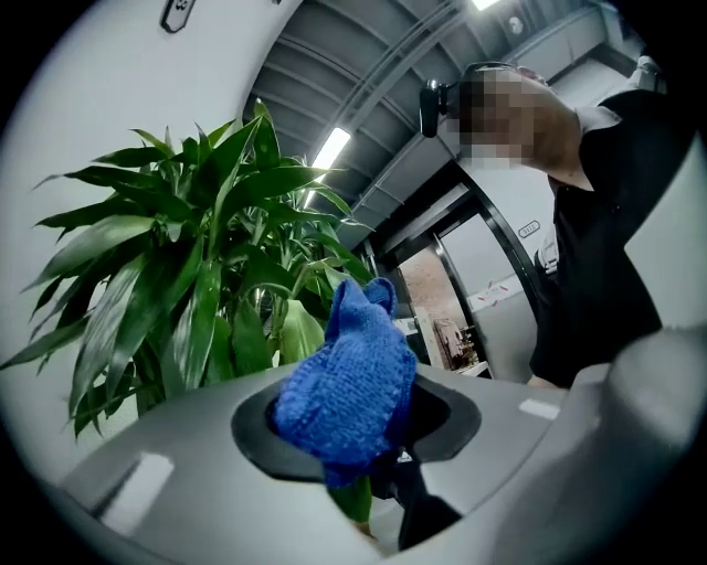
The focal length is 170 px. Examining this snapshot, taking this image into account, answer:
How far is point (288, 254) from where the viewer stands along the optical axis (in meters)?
0.341

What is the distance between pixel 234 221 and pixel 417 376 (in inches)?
14.30

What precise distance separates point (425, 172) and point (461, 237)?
1029 millimetres

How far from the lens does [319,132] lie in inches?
59.79

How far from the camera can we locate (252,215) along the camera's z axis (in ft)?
0.994

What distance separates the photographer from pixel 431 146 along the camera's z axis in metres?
1.513

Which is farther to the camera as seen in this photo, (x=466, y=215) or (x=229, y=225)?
(x=466, y=215)

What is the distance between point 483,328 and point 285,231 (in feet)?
7.807

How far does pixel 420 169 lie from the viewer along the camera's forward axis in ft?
5.898

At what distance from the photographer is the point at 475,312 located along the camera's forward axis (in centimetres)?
183.7

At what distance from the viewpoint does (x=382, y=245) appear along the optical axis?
10.014 ft

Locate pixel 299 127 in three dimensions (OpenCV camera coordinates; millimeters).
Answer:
(-568, -1673, 1412)

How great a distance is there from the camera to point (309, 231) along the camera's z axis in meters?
0.381

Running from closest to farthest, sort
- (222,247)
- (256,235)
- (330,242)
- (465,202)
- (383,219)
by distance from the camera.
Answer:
1. (222,247)
2. (256,235)
3. (330,242)
4. (465,202)
5. (383,219)

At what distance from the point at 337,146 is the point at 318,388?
2.020 metres

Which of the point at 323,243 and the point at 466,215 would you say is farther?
the point at 466,215

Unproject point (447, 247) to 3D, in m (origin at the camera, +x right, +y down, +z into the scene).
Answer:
(1.431, -0.461, 2.249)
